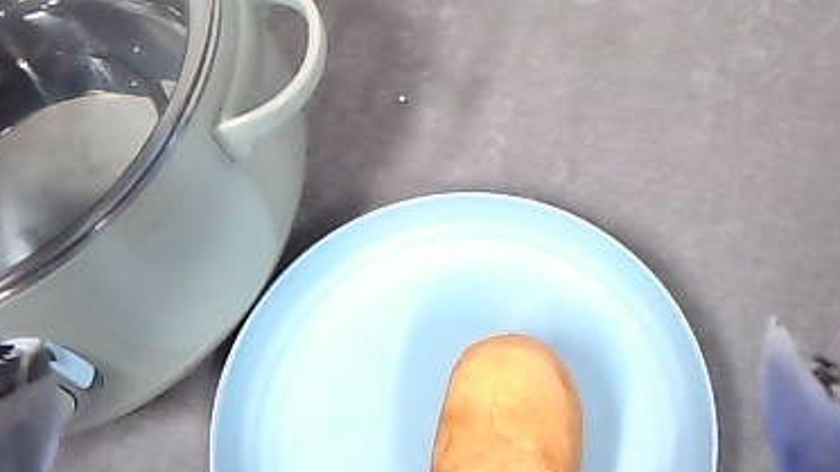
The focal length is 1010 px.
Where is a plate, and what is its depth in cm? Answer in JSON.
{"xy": [423, 272], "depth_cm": 45.3}
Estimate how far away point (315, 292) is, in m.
0.450
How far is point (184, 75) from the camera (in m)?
0.371
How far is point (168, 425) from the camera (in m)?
0.448
